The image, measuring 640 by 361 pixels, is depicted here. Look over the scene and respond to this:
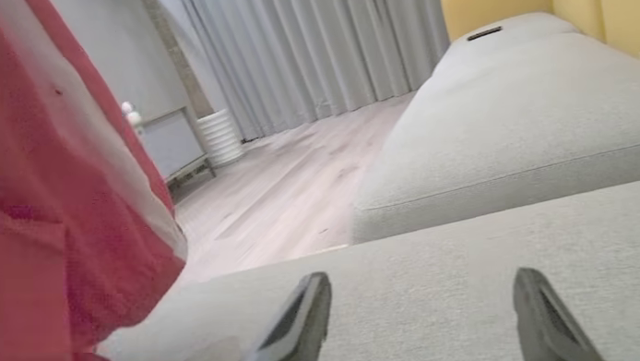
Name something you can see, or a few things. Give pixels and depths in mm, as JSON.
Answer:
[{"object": "grey curtain", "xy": [306, 1], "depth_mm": 3858}, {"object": "white ribbed tub", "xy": [222, 136], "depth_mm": 3628}, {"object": "wood floor", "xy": [269, 204], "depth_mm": 2213}]

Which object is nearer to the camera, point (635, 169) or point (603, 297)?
point (603, 297)

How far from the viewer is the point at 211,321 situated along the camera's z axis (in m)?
0.409

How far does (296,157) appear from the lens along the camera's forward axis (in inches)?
117.83

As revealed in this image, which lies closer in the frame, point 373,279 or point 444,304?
point 444,304

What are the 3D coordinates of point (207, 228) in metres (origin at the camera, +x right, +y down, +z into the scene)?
(-0.504, 0.227, 2.219)

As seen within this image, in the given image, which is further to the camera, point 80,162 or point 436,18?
point 436,18

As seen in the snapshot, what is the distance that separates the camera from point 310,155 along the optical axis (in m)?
2.898

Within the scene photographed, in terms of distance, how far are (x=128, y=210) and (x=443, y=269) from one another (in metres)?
0.208

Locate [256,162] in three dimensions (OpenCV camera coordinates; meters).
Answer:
(-0.413, -0.107, 3.306)

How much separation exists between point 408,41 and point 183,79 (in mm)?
1688

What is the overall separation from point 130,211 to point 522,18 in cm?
239.0

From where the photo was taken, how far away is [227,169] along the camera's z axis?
3.500 metres

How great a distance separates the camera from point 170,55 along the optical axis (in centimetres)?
367.9

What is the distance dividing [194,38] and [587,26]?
132.32 inches

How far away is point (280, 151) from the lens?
11.065 feet

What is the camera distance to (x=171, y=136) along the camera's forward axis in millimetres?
3127

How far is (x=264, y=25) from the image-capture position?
13.268ft
